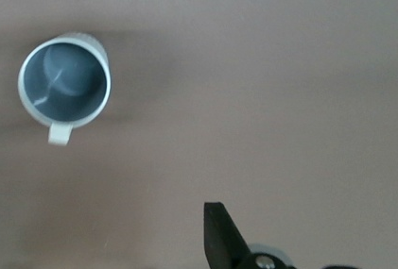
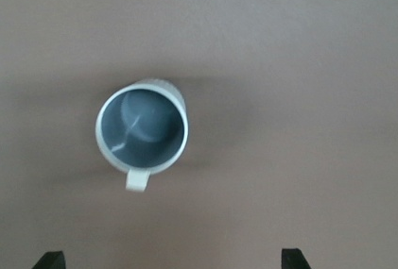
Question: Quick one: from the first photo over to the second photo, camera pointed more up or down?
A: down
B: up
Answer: B: up

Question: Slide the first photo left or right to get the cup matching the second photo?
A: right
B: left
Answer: A: right

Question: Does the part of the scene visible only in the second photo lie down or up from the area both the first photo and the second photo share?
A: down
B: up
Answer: B: up

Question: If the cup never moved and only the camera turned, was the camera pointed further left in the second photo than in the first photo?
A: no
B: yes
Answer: B: yes

